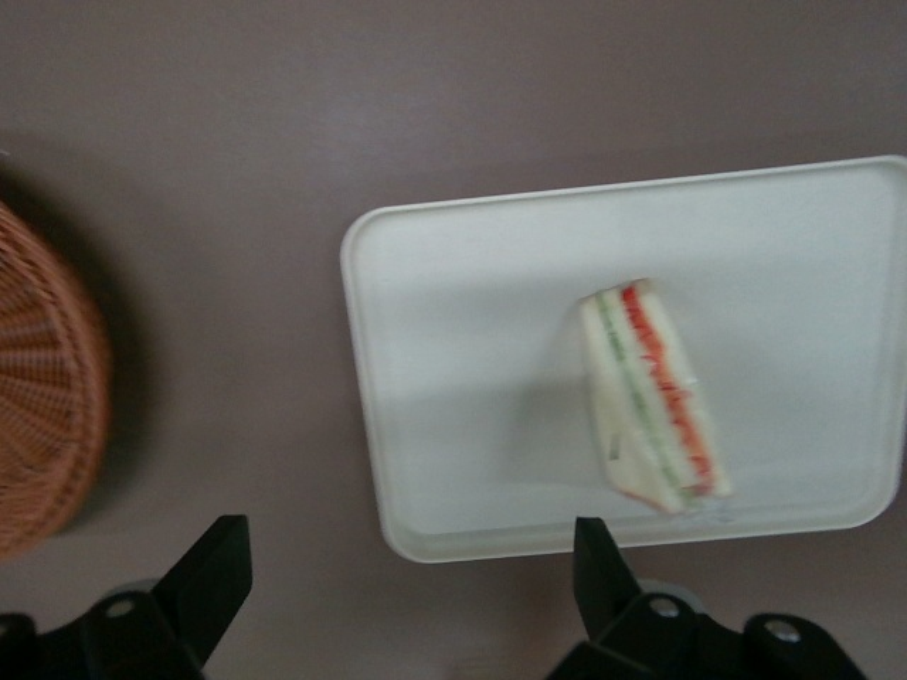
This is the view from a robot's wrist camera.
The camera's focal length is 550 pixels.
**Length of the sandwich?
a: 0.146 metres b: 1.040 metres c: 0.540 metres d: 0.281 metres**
a

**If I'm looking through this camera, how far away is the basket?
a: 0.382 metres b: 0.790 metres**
a

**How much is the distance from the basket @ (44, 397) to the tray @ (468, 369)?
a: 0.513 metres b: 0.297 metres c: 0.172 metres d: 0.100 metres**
b

